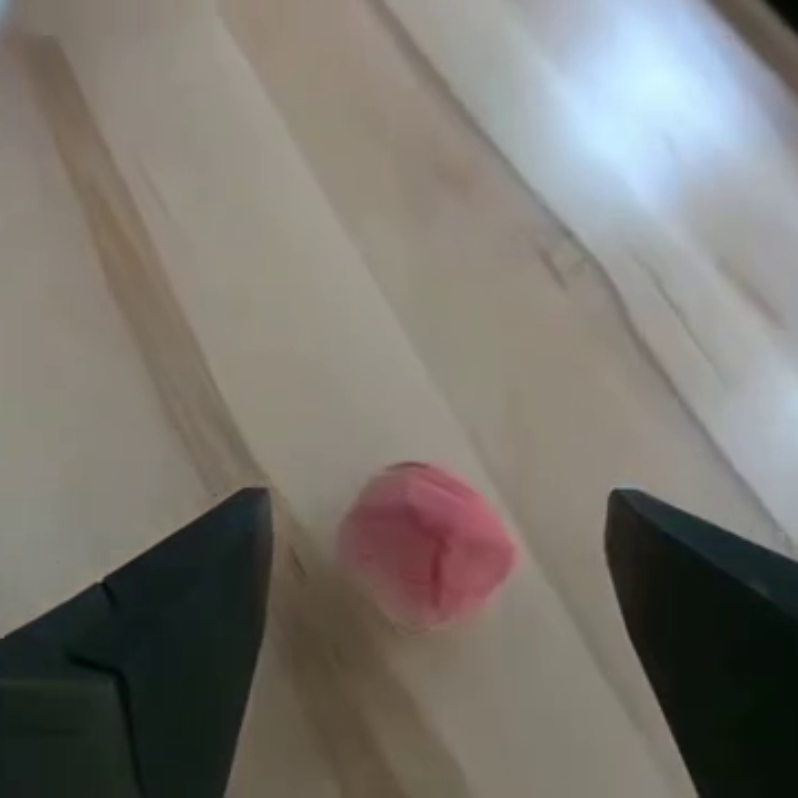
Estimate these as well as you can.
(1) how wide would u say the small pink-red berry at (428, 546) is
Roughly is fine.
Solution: Approx. 1 inch
